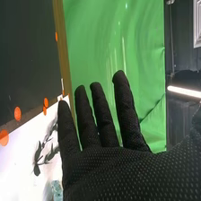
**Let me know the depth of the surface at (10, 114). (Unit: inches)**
6 in.

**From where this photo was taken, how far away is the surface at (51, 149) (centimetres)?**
26 cm.

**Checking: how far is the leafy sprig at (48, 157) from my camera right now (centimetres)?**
25 cm.

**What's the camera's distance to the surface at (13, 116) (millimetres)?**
166 mm.

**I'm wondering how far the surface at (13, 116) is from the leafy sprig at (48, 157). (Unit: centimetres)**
11 cm.

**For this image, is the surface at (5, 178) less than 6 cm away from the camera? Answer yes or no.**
No.

